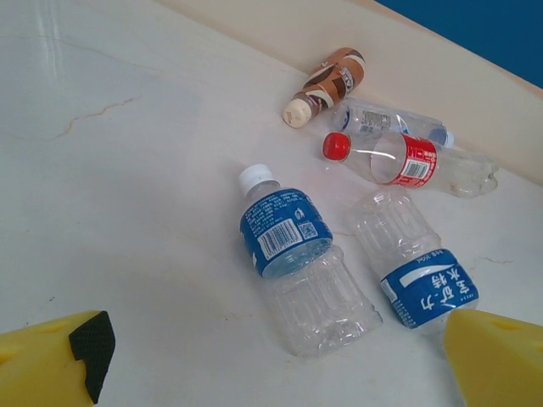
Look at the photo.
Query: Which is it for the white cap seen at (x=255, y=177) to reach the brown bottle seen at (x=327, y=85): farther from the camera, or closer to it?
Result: Farther.
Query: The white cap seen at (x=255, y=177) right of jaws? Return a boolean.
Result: False
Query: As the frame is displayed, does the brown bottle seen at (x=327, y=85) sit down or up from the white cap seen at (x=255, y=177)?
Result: Up.
